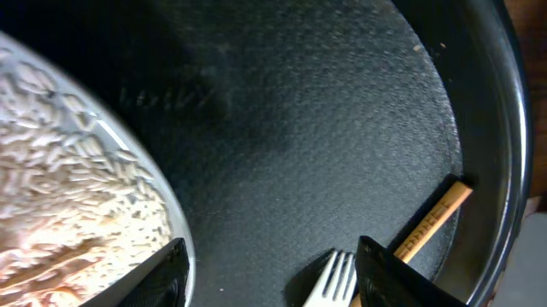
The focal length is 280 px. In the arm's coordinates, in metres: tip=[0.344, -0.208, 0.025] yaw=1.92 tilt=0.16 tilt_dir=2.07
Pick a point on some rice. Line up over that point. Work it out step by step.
Rice: at (84, 223)
Spot straight below the gripper: (260, 200)
Offset right in the image ≈ -0.067 m
Offset up in the image ≈ 0.003 m
Image right, in the arm's axes = (cos(yaw), sin(yaw)) = (cos(1.92), sin(1.92)) = (-0.342, 0.940)
Image up, in the arm's axes = (-sin(yaw), cos(yaw)) = (-0.940, -0.342)
Move = offset right * image right + offset up * image up = -0.067 * (-0.342, 0.940) + 0.003 * (-0.940, -0.342) = (0.020, -0.064) m
New position = tip + move = (0.344, -0.208) + (0.020, -0.064) = (0.364, -0.272) m
Length of the move = sqrt(0.020^2 + (-0.064)^2) = 0.067 m
Lined up already (within 0.02 m)? 0.067 >= 0.02, so no
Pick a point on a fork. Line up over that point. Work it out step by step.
Fork: at (326, 293)
Spot straight below the gripper: (260, 200)
Offset right in the image ≈ 0.033 m
Offset up in the image ≈ -0.058 m
Image right, in the arm's axes = (cos(yaw), sin(yaw)) = (cos(1.92), sin(1.92)) = (-0.342, 0.940)
Image up, in the arm's axes = (-sin(yaw), cos(yaw)) = (-0.940, -0.342)
Move = offset right * image right + offset up * image up = 0.033 * (-0.342, 0.940) + (-0.058) * (-0.940, -0.342) = (0.043, 0.051) m
New position = tip + move = (0.344, -0.208) + (0.043, 0.051) = (0.387, -0.157) m
Length of the move = sqrt(0.043^2 + 0.051^2) = 0.067 m
Lined up already (within 0.02 m)? 0.067 >= 0.02, so no
